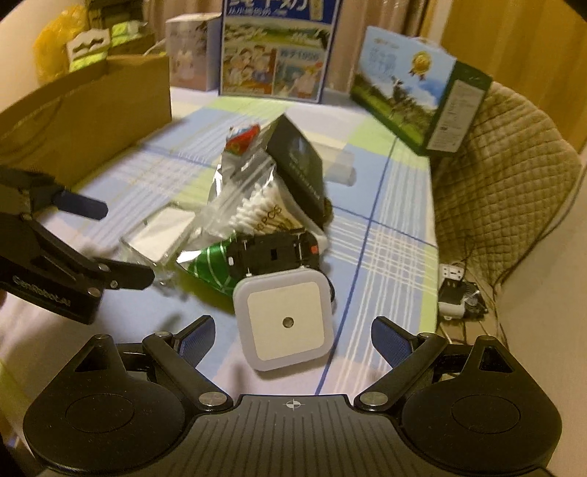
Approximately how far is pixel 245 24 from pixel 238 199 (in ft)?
1.44

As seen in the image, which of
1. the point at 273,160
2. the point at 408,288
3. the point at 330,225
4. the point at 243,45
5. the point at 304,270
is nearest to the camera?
the point at 304,270

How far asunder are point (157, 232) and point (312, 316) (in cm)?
14.9

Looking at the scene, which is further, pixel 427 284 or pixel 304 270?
pixel 427 284

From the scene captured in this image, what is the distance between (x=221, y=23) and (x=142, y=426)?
0.60 metres

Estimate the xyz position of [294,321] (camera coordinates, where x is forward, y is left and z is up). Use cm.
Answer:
(18.0, 0.0, -4.5)

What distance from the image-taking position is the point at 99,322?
0.622ft

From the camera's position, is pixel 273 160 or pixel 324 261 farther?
pixel 324 261

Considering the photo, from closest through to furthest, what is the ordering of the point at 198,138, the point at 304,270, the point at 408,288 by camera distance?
the point at 304,270 → the point at 408,288 → the point at 198,138

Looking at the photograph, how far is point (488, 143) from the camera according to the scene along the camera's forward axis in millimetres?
495

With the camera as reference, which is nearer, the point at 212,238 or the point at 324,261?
the point at 212,238

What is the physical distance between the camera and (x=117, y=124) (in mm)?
318

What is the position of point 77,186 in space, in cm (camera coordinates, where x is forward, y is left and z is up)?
(29.3, 30.7, 9.6)

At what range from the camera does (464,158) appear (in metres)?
0.54

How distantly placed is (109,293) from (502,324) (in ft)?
3.01

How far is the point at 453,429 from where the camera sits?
0.04 metres

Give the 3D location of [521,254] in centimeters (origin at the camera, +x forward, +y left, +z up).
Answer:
(62.2, -69.6, -0.4)

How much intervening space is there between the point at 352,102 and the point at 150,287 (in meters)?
0.60

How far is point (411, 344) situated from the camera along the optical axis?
0.09 m

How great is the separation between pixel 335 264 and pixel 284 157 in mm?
113

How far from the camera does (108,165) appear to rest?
32.7 centimetres

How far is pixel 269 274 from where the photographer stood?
7.21 inches

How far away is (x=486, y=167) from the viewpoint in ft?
1.73
